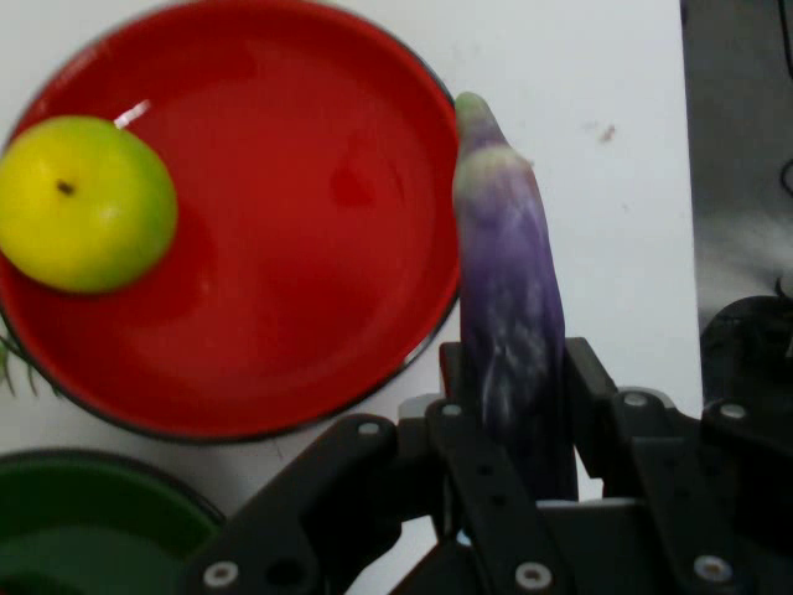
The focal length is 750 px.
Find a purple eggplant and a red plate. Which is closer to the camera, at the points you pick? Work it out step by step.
Purple eggplant: pixel (511, 303), depth ≈ 18.5 cm
Red plate: pixel (301, 130), depth ≈ 42.1 cm
Depths: 18.5 < 42.1
Closer to the camera: purple eggplant
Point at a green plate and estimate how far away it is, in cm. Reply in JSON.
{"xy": [94, 523], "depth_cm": 35.5}
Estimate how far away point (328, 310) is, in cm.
38.8
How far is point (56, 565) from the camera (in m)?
0.35
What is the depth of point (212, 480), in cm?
37.3
